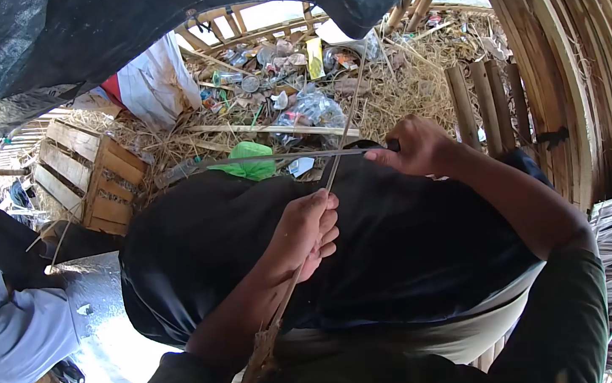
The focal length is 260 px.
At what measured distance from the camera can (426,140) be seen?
0.338m

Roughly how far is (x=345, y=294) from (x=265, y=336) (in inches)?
6.29

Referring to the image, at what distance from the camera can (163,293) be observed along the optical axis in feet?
1.089

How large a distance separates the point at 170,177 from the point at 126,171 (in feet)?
0.668

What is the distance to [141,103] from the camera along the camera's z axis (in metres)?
0.715

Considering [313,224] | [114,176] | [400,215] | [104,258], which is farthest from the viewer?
[114,176]

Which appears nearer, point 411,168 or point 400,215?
point 411,168

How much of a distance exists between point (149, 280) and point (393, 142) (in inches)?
16.91

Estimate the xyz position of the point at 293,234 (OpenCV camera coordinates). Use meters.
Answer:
(-0.015, 0.050, 0.295)

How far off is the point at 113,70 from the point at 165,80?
0.278m

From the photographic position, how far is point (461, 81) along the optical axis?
19.24 inches

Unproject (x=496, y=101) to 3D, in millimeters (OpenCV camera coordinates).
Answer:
(496, -221, 505)

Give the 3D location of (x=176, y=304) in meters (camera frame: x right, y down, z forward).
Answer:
(-0.197, 0.177, 0.336)

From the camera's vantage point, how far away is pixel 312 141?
1.035 m

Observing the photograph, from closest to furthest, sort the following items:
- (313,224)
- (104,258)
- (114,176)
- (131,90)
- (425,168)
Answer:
1. (313,224)
2. (425,168)
3. (104,258)
4. (131,90)
5. (114,176)

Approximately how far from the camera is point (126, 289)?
0.361 metres

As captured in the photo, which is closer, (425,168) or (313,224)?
(313,224)

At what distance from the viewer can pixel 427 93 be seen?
0.953 metres

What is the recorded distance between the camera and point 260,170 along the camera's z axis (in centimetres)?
96.3

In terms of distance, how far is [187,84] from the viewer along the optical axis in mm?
727

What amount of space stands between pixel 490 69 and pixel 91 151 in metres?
1.314

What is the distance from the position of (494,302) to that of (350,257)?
0.810ft

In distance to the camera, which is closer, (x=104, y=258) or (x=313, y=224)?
(x=313, y=224)
